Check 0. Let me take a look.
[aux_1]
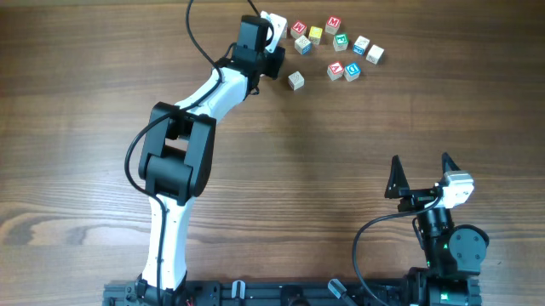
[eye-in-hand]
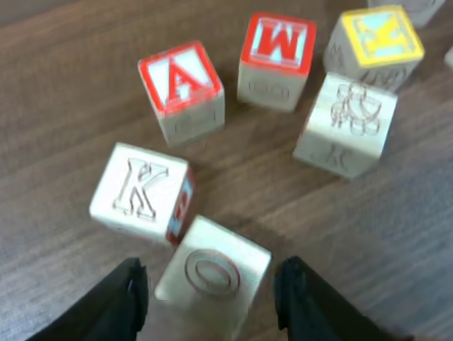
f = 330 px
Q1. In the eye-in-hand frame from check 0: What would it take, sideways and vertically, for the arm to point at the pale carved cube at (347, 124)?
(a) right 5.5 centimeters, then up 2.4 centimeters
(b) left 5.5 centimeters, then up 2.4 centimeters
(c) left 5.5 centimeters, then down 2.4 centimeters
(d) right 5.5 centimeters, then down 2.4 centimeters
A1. a

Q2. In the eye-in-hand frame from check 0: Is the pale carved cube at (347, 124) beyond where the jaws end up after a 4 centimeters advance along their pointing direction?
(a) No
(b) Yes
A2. b

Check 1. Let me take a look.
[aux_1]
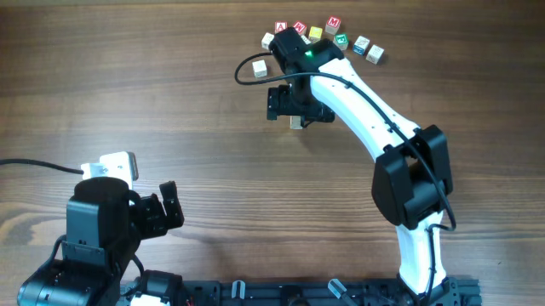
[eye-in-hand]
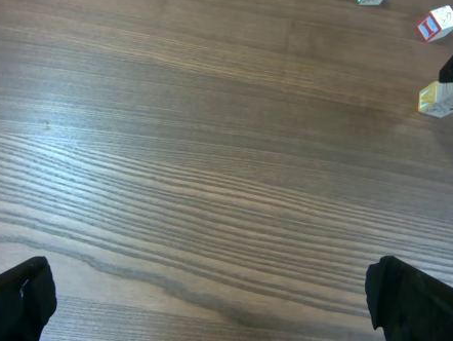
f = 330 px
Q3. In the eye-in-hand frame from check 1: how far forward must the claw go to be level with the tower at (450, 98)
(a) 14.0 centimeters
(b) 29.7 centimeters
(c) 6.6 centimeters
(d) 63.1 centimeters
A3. b

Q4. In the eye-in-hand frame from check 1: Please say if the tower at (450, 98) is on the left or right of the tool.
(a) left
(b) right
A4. b

